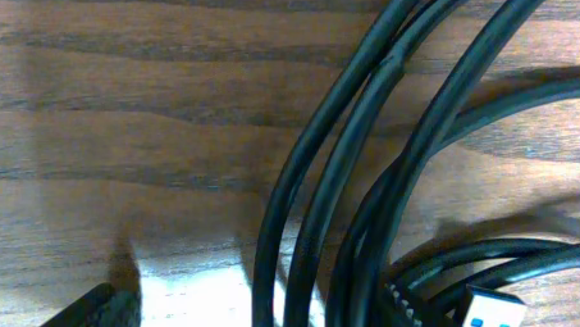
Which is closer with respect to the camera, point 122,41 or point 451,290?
point 122,41

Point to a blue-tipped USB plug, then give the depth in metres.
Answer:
(494, 322), 0.099 metres

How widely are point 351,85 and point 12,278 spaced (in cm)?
8.5

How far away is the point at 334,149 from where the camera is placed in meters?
0.085

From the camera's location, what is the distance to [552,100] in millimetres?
93

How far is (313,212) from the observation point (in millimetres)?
86

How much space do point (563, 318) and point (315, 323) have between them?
2.56 inches

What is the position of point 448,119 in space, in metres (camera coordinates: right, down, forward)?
(0.031, -0.008, 0.084)

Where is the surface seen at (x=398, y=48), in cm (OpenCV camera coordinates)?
(2.1, -2.2, 8.3)

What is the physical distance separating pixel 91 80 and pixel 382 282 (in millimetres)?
78

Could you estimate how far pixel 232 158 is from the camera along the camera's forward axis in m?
0.087

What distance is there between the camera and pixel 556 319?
0.369ft

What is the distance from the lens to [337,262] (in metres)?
0.094

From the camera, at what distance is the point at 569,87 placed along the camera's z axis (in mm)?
92

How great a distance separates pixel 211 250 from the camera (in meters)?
0.093

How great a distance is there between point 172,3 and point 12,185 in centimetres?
5.0

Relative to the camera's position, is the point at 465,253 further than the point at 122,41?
Yes
